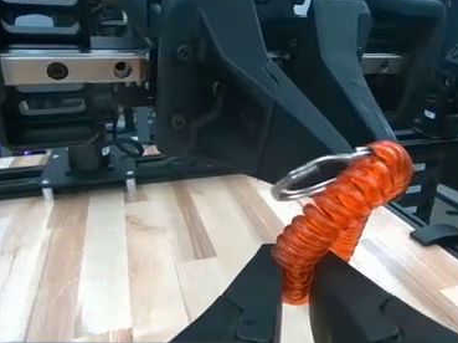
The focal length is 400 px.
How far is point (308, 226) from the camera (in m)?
0.094
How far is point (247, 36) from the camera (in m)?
0.126
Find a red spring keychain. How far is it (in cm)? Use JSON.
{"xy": [327, 228], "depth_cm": 9.3}
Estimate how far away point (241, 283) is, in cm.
8.0
